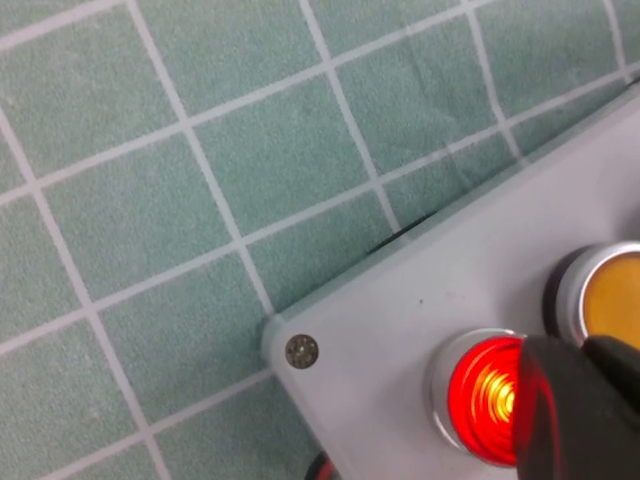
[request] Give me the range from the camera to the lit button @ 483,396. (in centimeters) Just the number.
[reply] 12.9
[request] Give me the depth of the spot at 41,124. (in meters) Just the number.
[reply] 0.200
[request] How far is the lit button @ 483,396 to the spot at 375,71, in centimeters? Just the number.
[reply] 11.9
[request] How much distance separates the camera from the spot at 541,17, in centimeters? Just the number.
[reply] 22.4
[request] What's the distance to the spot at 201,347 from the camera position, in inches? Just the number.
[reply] 7.9
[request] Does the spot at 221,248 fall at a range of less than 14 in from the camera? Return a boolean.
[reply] True
